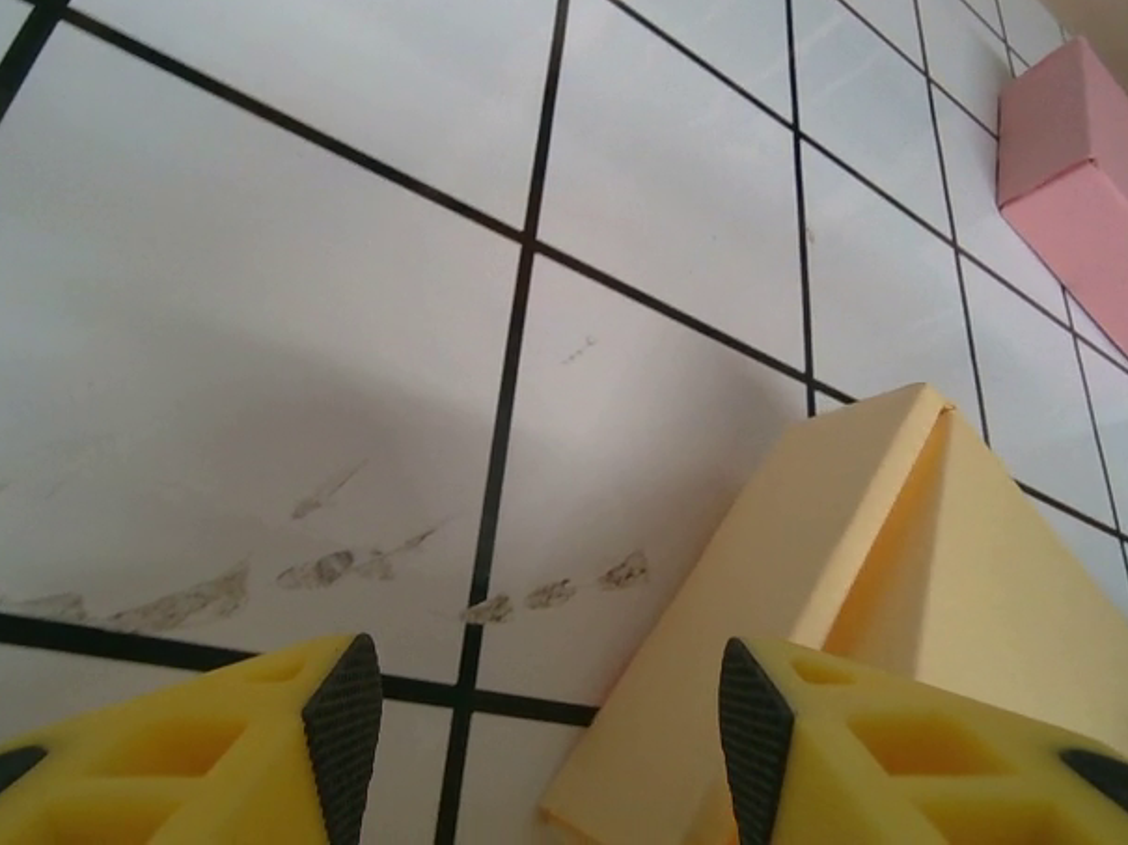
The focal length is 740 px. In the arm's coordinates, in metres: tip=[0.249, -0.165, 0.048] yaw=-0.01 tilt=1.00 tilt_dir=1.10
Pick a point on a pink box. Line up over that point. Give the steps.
Pink box: pixel (1067, 118)
Going straight down, the gripper lands at: (407, 679)
Offset right in the image ≈ 0.296 m
Offset up in the image ≈ 0.251 m
Image right, in the arm's axes = (cos(yaw), sin(yaw)) = (cos(-0.01), sin(-0.01)) = (1.000, -0.010)
Image up, in the arm's axes = (-sin(yaw), cos(yaw)) = (0.010, 1.000)
Move = offset right × image right + offset up × image up = 0.296 × (1.000, -0.010) + 0.251 × (0.010, 1.000) = (0.299, 0.248) m
New position = tip + move = (0.249, -0.165) + (0.299, 0.248) = (0.548, 0.083) m
Length of the move = √(0.299² + 0.248²) = 0.388 m
Lined up before moving (within 0.02 m)? 0.388 ≥ 0.02, so no
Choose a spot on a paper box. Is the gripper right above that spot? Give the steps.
Paper box: pixel (884, 545)
Going straight down, the gripper lands at: (407, 679)
Offset right in the image ≈ 0.069 m
Offset up in the image ≈ 0.023 m
Image right, in the arm's axes = (cos(yaw), sin(yaw)) = (cos(-0.01), sin(-0.01)) = (1.000, -0.010)
Image up, in the arm's axes = (-sin(yaw), cos(yaw)) = (0.010, 1.000)
Move = offset right × image right + offset up × image up = 0.069 × (1.000, -0.010) + 0.023 × (0.010, 1.000) = (0.069, 0.022) m
New position = tip + move = (0.249, -0.165) + (0.069, 0.022) = (0.318, -0.143) m
Length of the move = √(0.069² + 0.022²) = 0.072 m
Lined up (within 0.02 m)? 0.072 ≥ 0.02, so no
